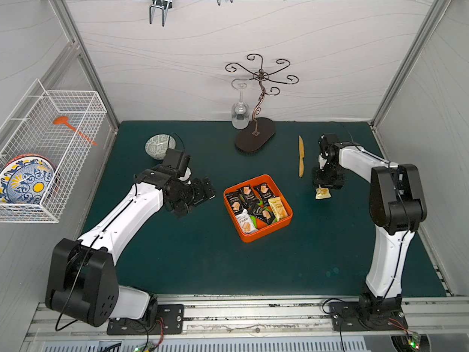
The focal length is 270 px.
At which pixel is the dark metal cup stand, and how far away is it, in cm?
(258, 130), 116.6 cm
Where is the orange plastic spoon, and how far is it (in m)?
(60, 121), 0.792 m
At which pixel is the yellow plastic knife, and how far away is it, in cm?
(301, 148), 114.4 cm
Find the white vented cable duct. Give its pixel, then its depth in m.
(68, 349), 0.710 m
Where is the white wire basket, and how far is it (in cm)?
(29, 170), 63.4 cm
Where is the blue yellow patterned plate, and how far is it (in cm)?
(24, 179), 63.2 cm
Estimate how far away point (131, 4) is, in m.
0.852
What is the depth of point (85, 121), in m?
0.717
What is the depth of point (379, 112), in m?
1.209
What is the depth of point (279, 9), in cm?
89.6
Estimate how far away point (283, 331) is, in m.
0.739
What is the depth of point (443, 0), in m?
0.850
